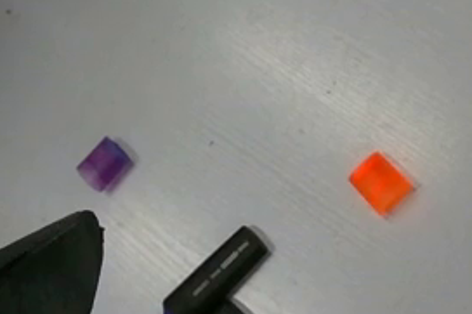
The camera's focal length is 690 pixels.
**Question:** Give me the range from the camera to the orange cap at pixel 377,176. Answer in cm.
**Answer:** 41.7

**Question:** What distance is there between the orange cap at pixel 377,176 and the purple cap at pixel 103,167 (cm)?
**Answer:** 19.3

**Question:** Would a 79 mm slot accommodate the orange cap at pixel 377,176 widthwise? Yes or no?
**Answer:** Yes

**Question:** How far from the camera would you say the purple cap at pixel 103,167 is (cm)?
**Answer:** 47.3

